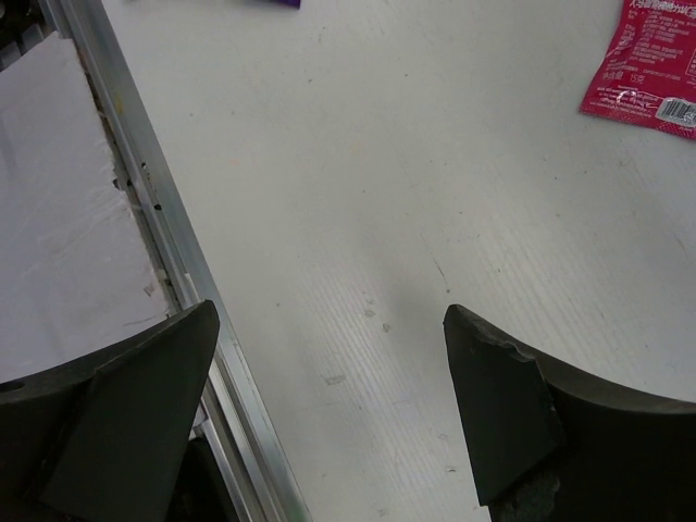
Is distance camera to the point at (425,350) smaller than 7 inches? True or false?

False

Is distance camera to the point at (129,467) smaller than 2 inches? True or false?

False

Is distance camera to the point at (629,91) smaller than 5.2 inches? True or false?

False

